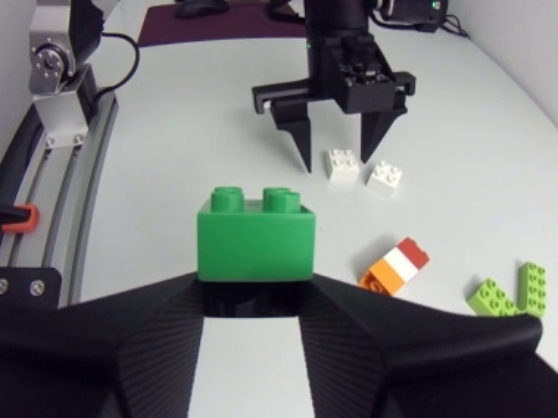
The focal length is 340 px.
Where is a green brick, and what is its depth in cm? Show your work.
Location: (256, 231)
Endpoints: (198, 234), (314, 234)
Apparent size = 314 - 198 = 116 px
Physical size ≈ 3.2 cm
Distance = focal length * physical size / apparent size = 340 * 3.2 / 116 = 9.4 cm
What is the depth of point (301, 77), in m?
0.51
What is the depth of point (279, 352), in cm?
24.8
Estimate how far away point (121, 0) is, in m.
0.77
